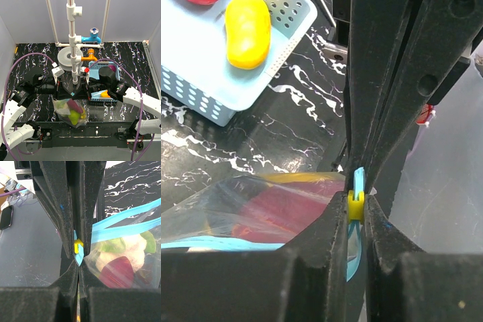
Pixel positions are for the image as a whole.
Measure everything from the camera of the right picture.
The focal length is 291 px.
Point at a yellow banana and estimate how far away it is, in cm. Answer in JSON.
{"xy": [247, 30], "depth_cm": 38.4}
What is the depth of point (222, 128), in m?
0.383
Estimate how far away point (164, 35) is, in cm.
36.8
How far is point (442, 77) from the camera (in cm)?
11.7
